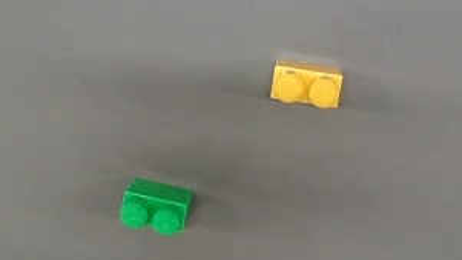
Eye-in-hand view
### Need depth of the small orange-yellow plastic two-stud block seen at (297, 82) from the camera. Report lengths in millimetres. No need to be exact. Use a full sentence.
The depth at the small orange-yellow plastic two-stud block seen at (297, 82) is 543 mm.

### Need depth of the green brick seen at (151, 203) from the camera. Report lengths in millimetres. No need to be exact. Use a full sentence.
The depth at the green brick seen at (151, 203) is 585 mm.

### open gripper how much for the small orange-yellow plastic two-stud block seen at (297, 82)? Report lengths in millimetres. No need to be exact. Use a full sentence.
The width across the small orange-yellow plastic two-stud block seen at (297, 82) works out to 34 mm.

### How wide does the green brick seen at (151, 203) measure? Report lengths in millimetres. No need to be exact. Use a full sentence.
The width across the green brick seen at (151, 203) works out to 44 mm.

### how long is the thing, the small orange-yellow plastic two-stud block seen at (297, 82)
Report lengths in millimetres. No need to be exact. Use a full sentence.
The longest side of the small orange-yellow plastic two-stud block seen at (297, 82) is approximately 60 mm.

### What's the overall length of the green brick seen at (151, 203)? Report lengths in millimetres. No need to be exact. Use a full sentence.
The object referred to as the green brick seen at (151, 203) is roughly 63 mm long.

